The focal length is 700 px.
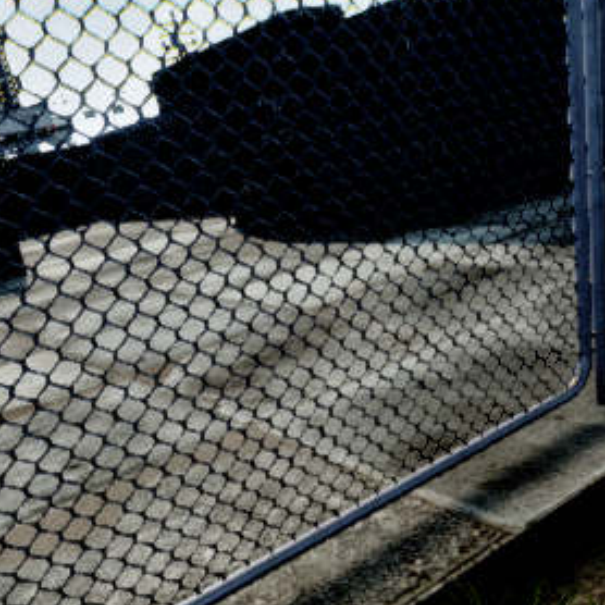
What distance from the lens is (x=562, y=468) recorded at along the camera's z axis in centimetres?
313

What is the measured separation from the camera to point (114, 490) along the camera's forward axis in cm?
369

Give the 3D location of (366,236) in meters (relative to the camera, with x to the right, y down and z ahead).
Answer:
(0.94, -0.91, 10.96)

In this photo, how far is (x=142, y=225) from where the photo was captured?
21793 millimetres

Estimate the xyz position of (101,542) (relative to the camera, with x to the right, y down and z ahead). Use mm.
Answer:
(-969, 1162, 3145)

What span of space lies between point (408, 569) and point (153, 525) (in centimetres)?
131

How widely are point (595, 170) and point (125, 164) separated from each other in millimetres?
23168

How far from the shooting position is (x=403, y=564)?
8.56ft

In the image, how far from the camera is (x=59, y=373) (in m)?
6.36

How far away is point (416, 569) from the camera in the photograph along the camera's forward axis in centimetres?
257

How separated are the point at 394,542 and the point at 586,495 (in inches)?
34.1

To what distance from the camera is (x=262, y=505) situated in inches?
128

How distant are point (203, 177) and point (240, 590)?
1905 centimetres

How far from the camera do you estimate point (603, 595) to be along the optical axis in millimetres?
2527

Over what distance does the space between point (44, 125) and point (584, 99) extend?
62.2 m

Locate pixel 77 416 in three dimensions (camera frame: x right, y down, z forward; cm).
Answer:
(-169, 88, 504)

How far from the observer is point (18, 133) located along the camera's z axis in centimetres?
5886

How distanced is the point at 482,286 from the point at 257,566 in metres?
4.71
